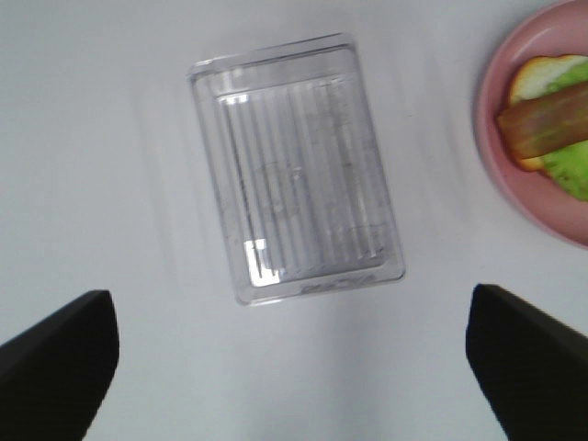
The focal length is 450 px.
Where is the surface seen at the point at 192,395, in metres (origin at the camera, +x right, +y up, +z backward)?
(-0.085, -0.167, -0.390)

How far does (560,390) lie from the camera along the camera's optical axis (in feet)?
0.28

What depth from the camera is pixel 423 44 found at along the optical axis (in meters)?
0.40

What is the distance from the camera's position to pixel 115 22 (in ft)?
1.34

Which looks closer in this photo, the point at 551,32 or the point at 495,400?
the point at 495,400

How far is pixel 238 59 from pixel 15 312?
29.3 centimetres

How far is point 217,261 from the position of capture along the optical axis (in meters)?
0.40

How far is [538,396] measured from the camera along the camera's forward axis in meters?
0.09

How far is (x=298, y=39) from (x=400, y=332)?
269mm

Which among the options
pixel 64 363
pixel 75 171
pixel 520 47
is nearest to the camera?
pixel 64 363

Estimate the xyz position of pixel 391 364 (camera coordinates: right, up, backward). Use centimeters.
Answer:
(8.4, -13.8, -38.4)

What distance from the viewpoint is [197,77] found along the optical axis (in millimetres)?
356

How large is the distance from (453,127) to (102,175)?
0.31 metres

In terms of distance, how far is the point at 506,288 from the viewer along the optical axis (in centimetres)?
38.4

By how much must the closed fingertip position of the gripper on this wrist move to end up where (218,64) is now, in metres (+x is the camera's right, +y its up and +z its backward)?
(-0.058, 0.138, -0.235)

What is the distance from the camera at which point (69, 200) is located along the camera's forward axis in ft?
1.32

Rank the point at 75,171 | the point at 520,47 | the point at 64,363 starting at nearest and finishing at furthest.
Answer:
the point at 64,363, the point at 520,47, the point at 75,171

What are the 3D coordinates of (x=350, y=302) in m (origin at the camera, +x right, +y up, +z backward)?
(0.050, -0.088, -0.388)

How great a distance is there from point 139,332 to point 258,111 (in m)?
0.22

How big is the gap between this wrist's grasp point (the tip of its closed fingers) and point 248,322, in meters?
0.28

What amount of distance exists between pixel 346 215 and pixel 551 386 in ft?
1.00

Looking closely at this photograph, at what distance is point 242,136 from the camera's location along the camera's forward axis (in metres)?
0.40

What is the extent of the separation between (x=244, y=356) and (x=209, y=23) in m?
0.29

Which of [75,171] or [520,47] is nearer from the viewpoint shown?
[520,47]

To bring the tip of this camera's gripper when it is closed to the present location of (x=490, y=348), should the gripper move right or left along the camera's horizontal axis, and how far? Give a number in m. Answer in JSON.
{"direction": "right", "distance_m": 0.048}

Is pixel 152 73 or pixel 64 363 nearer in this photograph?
pixel 64 363

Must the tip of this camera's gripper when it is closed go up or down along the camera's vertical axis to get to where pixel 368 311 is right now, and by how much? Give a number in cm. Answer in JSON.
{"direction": "down", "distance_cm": 6.4}
